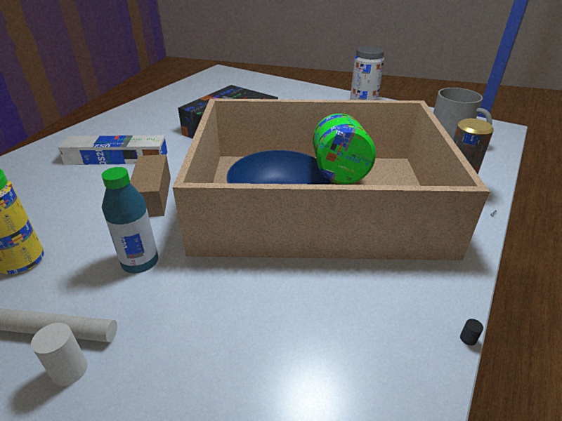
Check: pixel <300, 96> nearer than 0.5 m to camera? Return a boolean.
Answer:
False
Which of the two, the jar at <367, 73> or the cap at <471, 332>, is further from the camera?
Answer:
jar
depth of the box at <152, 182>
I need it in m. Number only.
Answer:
0.636
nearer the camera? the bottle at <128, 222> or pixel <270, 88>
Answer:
bottle at <128, 222>
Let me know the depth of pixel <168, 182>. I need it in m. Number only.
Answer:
0.707
